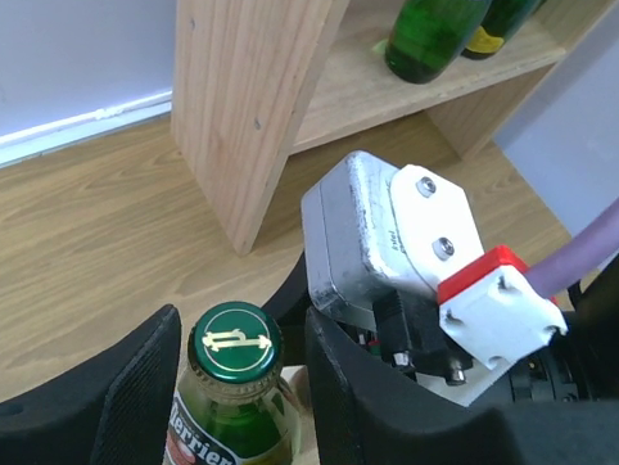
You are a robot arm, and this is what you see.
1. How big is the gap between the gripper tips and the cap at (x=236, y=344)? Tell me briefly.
About 0.5 inches straight-line.
